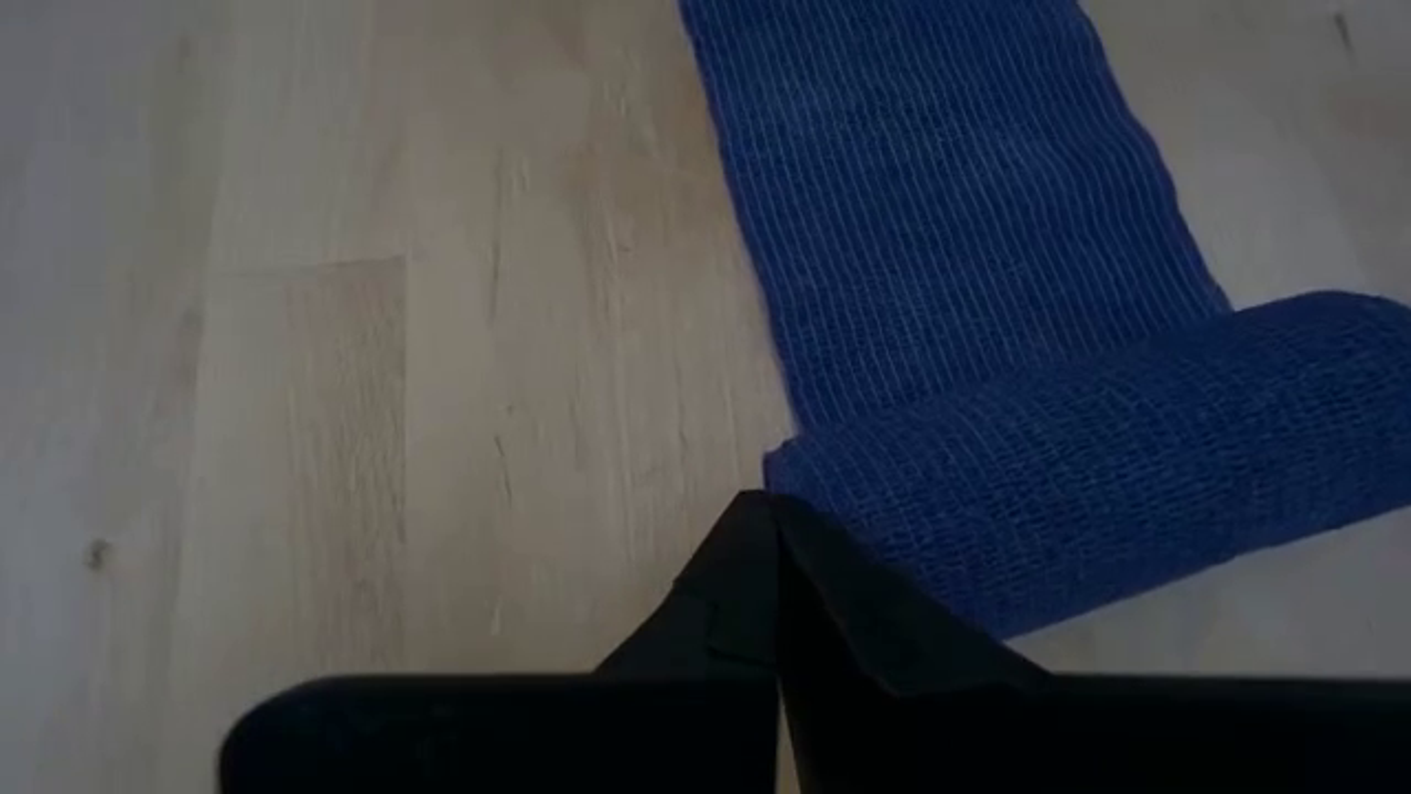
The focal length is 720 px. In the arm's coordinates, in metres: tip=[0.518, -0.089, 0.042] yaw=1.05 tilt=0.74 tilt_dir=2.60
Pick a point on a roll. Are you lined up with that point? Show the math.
Roll: pixel (849, 473)
Where the gripper would land if lowered vertically: (762, 557)
Error right in the image ≈ 0.012 m
Error up in the image ≈ 0.011 m
Image right, in the arm's axes = (cos(yaw), sin(yaw)) = (cos(1.05), sin(1.05)) = (0.498, 0.867)
Image up, in the arm's axes = (-sin(yaw), cos(yaw)) = (-0.867, 0.498)
Move = error right · image right + error up · image up = 0.012 · (0.498, 0.867) + 0.011 · (-0.867, 0.498) = (-0.004, 0.016) m
Target = tip + move = (0.518, -0.089) + (-0.004, 0.016) = (0.514, -0.073) m
Length of the move = √((-0.004)² + 0.016²) = 0.016 m
Lined up (within 0.02 m)? 0.016 < 0.02, so yes
